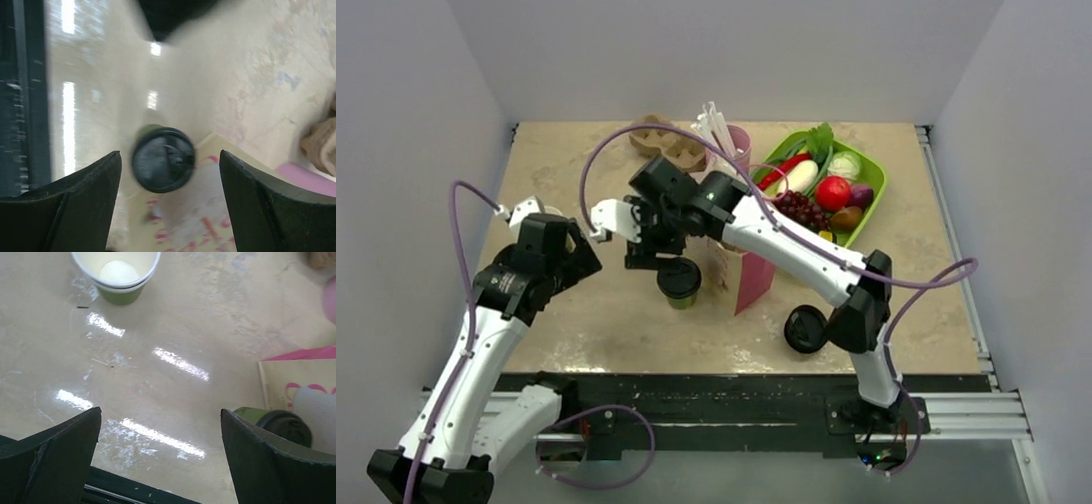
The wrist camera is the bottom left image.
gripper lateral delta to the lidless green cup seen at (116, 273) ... 7.0 cm left.
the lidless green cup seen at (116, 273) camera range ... 29.7 cm.
